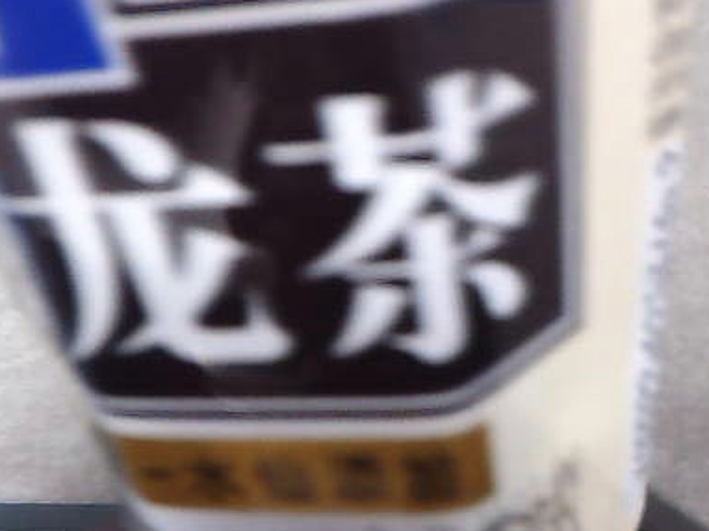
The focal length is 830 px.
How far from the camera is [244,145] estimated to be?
0.153 ft

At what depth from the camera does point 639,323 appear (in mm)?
68

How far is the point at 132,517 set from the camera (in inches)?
2.76

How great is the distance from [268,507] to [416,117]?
1.27 inches

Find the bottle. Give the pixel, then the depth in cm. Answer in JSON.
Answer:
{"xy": [340, 270], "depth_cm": 5.1}

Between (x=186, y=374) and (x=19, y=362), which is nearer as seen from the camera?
(x=186, y=374)

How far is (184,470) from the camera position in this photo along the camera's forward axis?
0.202 feet

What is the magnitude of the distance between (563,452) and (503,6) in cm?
3.6

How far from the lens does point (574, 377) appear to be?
0.06 m

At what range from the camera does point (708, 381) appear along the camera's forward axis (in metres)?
0.23

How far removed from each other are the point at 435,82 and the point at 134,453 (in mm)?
35

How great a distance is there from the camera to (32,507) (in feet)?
0.77

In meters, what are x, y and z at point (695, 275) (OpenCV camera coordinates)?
(0.113, 0.003, 0.274)

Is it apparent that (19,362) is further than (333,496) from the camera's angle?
Yes

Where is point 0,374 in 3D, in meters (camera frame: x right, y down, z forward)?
(-0.122, 0.038, 0.295)

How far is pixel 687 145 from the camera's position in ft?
1.13

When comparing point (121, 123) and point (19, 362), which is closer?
point (121, 123)
